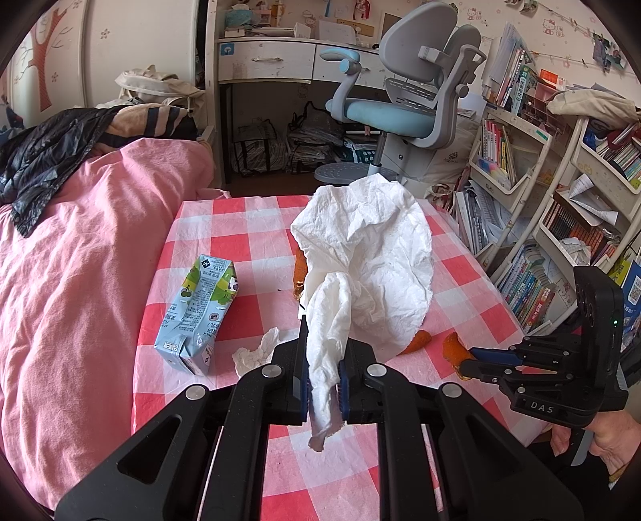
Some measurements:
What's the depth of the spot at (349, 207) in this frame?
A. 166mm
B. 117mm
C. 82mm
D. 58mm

B. 117mm

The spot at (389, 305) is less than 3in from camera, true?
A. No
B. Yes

A. No

